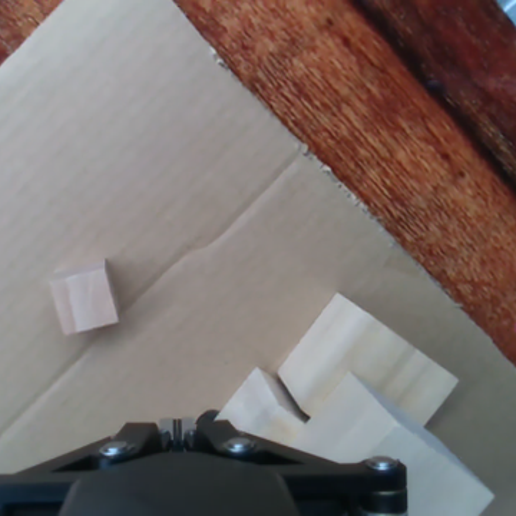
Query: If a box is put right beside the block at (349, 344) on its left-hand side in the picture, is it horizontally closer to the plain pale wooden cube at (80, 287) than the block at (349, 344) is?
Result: yes
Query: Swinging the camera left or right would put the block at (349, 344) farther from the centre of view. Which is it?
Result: left
